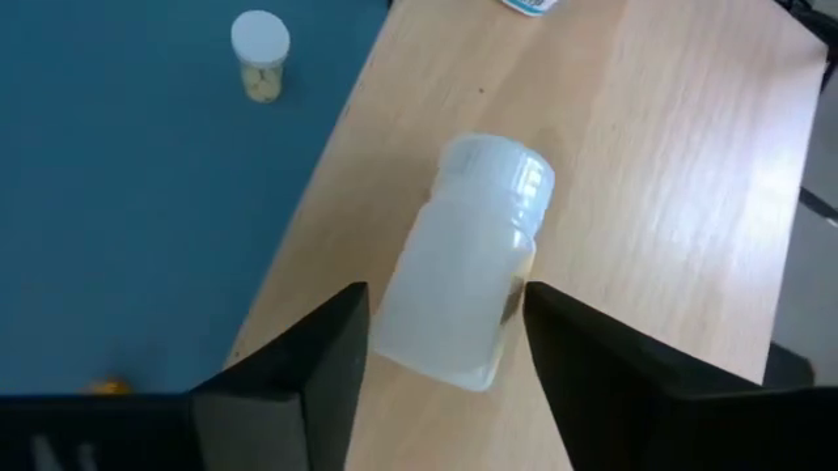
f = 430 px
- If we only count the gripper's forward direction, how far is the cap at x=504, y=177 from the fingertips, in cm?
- 0.6 cm
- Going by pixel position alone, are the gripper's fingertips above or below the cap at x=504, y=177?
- below
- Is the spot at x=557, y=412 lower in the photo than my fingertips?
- yes
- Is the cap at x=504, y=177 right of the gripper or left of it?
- right
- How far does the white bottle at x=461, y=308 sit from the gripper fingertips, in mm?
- 10 mm
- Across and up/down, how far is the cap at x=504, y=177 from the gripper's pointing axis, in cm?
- 1.1 cm right, 3.1 cm up
